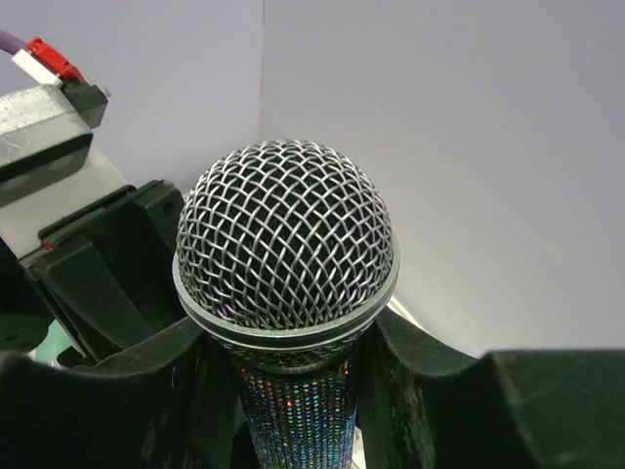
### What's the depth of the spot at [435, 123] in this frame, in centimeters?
I'd say 41.3 centimeters.

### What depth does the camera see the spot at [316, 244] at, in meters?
About 0.075 meters.

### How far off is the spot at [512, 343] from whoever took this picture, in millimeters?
I'd estimate 443 millimeters.

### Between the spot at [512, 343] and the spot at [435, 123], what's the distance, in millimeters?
Estimated: 268 millimeters.

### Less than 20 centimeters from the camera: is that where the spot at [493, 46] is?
nope

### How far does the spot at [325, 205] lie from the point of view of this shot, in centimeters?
I'd say 7.8 centimeters.

